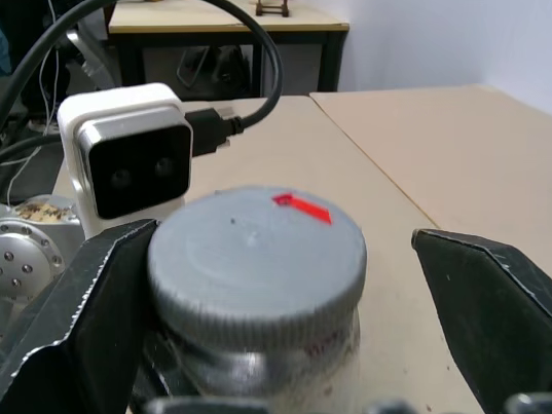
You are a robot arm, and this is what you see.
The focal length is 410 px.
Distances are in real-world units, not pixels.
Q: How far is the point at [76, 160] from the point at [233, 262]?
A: 9.3 cm
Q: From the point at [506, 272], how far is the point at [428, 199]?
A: 41.0 cm
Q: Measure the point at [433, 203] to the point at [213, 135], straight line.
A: 32.7 cm
